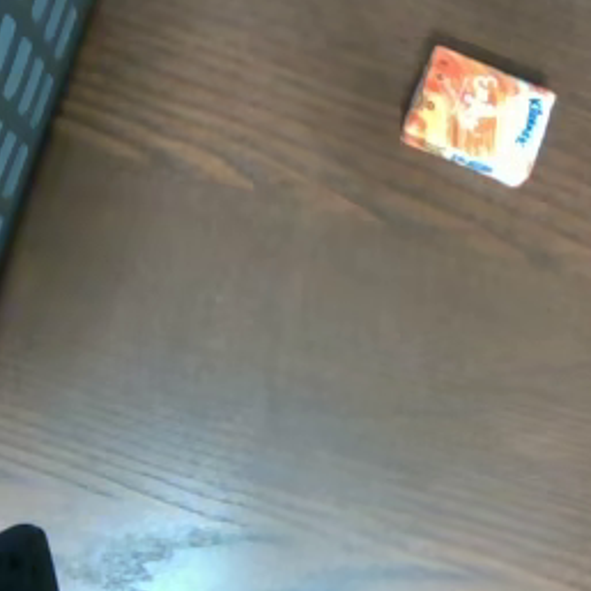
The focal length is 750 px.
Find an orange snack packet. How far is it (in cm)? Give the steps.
Position in the image: (479, 111)
Endpoints: (418, 92), (541, 142)
Apparent size = sqrt((541 - 418)^2 + (142 - 92)^2) = 133 px
Physical size ≈ 7.5 cm
Distance from the camera = focal length * physical size / apparent size = 750 * 7.5 / 133 = 42.3 cm
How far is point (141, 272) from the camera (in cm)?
41.5
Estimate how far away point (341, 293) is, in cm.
42.8
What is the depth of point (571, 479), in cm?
43.7
